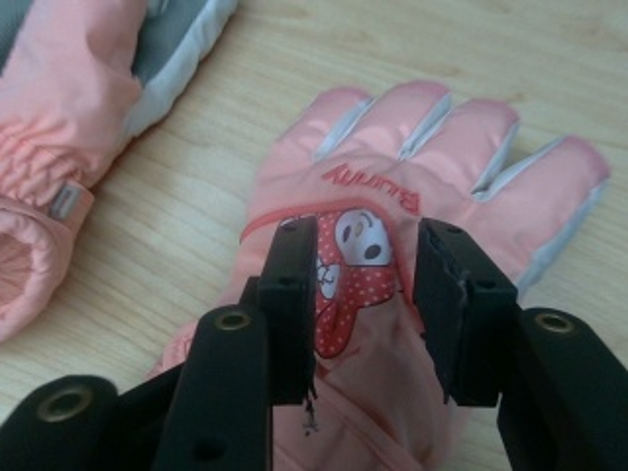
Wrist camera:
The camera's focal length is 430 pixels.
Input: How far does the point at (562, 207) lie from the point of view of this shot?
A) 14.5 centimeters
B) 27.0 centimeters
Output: A
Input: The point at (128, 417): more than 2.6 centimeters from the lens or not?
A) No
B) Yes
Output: B
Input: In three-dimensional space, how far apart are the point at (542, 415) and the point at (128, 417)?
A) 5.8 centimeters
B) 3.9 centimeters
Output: A
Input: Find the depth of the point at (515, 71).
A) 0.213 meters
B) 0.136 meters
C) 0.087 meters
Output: A
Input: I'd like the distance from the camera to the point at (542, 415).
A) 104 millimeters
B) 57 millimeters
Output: B
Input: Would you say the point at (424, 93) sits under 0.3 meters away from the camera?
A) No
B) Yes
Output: B
